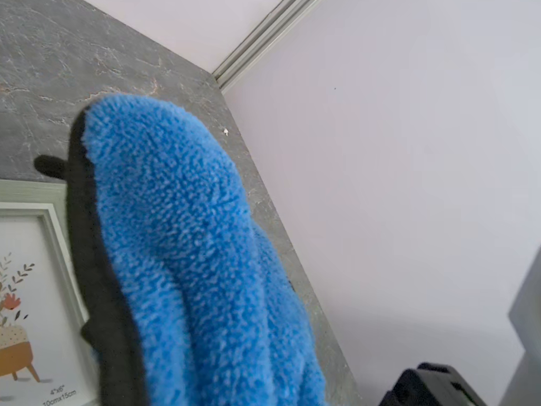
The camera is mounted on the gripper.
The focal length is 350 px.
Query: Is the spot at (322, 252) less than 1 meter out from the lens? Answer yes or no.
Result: yes
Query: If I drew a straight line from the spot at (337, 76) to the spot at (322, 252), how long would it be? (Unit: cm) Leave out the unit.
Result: 31.2
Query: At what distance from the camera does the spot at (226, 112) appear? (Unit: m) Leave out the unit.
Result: 0.743
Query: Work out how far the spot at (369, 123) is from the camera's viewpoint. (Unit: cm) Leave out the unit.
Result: 67.6
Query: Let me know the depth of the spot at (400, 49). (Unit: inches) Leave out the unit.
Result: 26.4
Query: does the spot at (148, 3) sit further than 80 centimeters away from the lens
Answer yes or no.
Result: no
